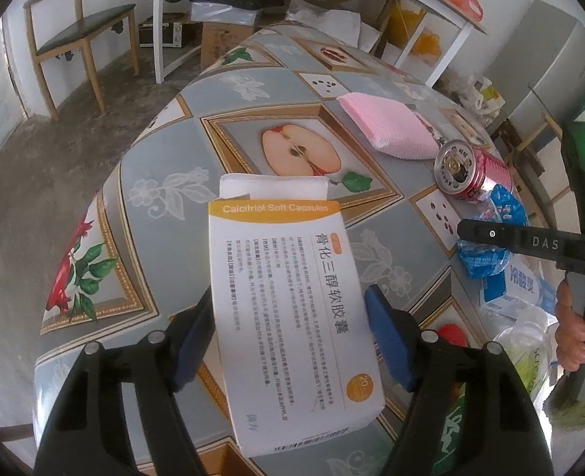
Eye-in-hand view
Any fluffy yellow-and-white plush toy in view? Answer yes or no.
no
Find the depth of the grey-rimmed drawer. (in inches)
I'd need a view that shows the grey-rimmed drawer, and this one doesn't.
please estimate depth for the white-and-orange cardboard medicine box
(in inches)
About 4.1 inches.
